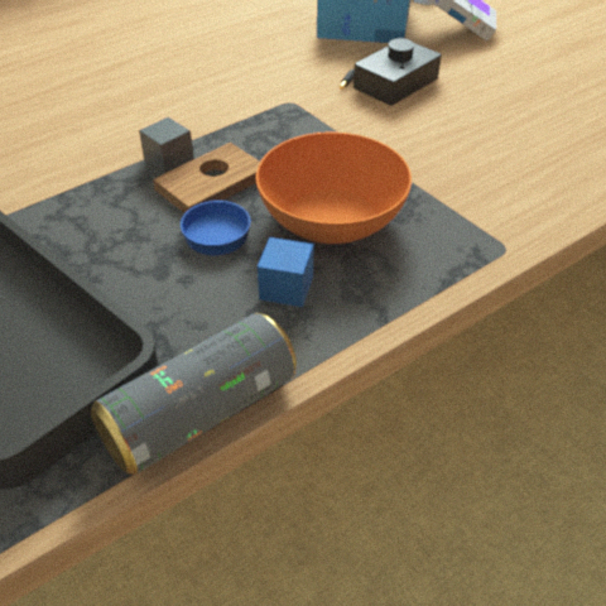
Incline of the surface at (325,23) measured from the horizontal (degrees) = 90°
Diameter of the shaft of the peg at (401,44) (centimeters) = 2.7 cm
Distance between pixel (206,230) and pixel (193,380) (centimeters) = 21.5 cm
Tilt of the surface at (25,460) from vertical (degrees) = 0°
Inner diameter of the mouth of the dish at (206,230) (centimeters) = 5.8 cm
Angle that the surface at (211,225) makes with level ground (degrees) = 0°
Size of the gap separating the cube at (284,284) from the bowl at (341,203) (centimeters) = 1.5 cm
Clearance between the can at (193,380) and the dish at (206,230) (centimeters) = 10.9 cm
